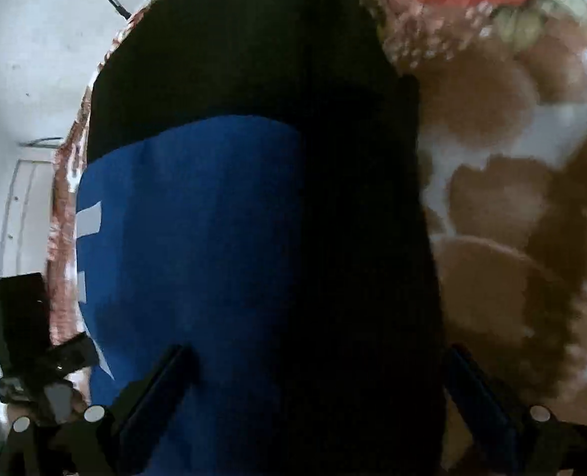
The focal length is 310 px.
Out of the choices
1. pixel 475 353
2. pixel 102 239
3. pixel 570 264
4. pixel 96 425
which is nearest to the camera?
pixel 96 425

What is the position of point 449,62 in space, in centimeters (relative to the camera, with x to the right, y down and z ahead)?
(8.0, -9.7, 13.0)

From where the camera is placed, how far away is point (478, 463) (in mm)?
85

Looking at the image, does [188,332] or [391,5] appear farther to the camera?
[391,5]

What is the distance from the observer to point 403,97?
0.457ft

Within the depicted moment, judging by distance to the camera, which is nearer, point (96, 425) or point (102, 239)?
point (96, 425)

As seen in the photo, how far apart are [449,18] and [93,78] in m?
0.886

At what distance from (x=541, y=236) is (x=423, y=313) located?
60 millimetres

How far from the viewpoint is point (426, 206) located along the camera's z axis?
12.9cm

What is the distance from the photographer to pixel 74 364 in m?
0.171

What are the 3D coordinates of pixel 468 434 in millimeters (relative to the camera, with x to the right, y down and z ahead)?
(72, 82, 93)

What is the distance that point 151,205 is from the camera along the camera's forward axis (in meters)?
0.133

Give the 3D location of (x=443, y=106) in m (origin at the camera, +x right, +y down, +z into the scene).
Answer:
(0.073, -0.068, 0.130)

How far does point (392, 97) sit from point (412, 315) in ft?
0.345

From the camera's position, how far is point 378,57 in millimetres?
144

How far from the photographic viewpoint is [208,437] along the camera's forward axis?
100 mm

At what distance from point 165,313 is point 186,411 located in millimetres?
43

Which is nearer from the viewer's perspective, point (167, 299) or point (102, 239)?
point (167, 299)

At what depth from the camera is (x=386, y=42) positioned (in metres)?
0.156

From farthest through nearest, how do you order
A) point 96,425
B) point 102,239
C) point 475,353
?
point 102,239, point 475,353, point 96,425

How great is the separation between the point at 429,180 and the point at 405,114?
0.037m

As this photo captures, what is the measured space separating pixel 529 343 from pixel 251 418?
11.2 cm

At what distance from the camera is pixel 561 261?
3.37 inches
